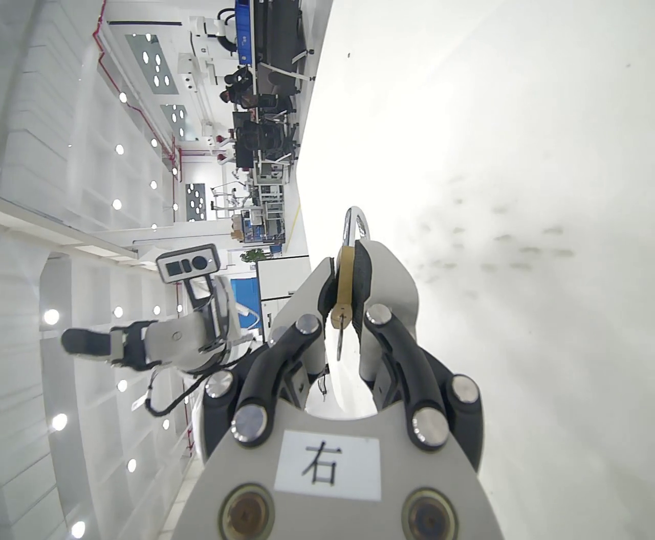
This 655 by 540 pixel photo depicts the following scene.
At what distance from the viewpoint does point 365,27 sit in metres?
0.213

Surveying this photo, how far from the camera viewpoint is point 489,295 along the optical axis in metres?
0.125

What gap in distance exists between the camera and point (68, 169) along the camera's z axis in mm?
3038

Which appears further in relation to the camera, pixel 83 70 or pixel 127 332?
pixel 83 70

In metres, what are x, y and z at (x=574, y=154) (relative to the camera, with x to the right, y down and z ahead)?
(0.090, -0.037, 0.082)

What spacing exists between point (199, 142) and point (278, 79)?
325.8 cm

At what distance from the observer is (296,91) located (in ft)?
12.243

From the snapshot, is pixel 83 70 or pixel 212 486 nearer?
pixel 212 486

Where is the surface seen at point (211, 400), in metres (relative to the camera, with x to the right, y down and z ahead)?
(-0.031, 0.038, 0.064)

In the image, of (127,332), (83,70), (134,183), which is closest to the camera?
(127,332)

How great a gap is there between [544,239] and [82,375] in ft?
16.271

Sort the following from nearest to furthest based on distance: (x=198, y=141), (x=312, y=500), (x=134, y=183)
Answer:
1. (x=312, y=500)
2. (x=134, y=183)
3. (x=198, y=141)

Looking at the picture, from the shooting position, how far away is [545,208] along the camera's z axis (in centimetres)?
9.5

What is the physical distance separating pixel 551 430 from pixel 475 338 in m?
0.052

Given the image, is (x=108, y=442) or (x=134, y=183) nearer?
(x=108, y=442)

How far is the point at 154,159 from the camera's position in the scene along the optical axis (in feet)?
16.486

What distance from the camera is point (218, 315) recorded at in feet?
0.837

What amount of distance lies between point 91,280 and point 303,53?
4398 mm

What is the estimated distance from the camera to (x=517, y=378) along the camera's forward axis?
0.377 ft

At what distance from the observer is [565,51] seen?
0.257 feet

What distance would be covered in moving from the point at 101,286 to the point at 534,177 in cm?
519.9

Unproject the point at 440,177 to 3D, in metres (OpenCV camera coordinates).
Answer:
(0.070, -0.049, 0.149)

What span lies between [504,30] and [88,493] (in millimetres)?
5353
